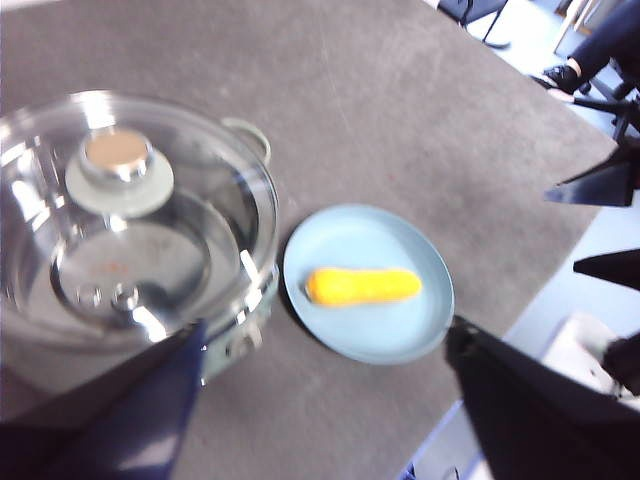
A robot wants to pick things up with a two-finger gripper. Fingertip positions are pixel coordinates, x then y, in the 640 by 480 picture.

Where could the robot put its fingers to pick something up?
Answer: [[361, 317], [389, 266]]

